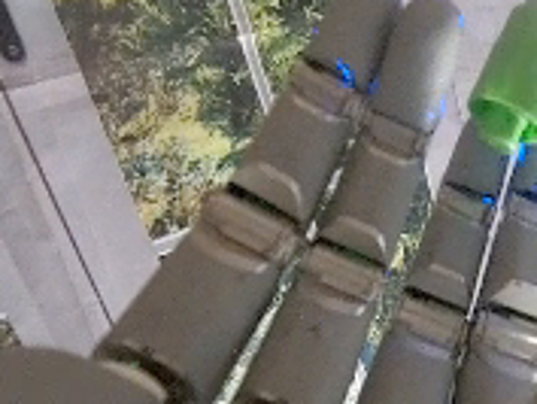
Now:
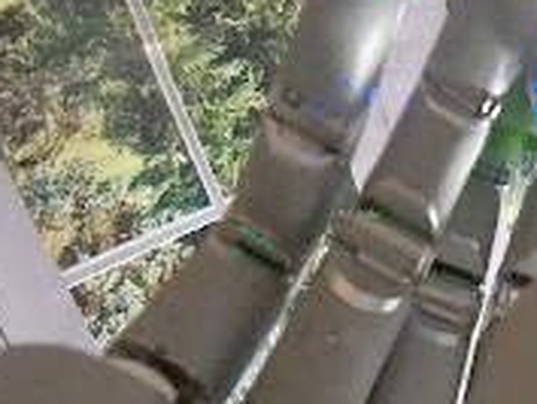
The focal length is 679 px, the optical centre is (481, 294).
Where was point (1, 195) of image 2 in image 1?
[105, 167]
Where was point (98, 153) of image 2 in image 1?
[192, 134]
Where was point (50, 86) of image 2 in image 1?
[153, 70]
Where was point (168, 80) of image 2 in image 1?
[258, 69]
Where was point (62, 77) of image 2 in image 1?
[164, 62]
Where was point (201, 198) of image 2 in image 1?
hidden
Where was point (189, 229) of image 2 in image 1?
hidden
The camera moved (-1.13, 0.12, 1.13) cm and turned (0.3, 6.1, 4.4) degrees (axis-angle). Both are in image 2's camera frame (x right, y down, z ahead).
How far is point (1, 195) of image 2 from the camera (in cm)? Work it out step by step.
Match in image 1: (105, 167)
Lens distortion: small, but non-square pixels can throw off triangulation
Depth ≈ 42.7 cm
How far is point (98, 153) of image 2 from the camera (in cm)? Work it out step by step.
Match in image 1: (192, 134)
Lens distortion: small, but non-square pixels can throw off triangulation
Depth ≈ 46.0 cm
